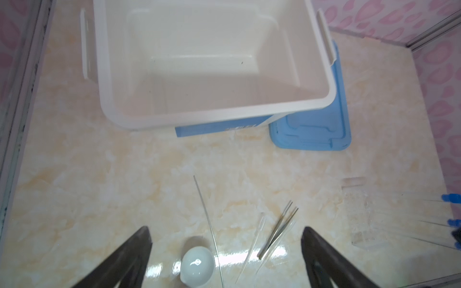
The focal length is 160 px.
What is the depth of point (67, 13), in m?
0.349
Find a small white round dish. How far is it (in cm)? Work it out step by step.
Pixel: (197, 263)
Endpoints: (180, 265), (214, 269)
Apparent span = √((214 − 180)² + (269 − 265)²) = 34 px
Real span ≈ 6.5 cm
Depth = focal length × real span / apparent span = 160 × 6.5 / 34 = 30.6 cm
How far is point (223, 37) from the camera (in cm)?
36.2
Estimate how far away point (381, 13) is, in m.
0.520
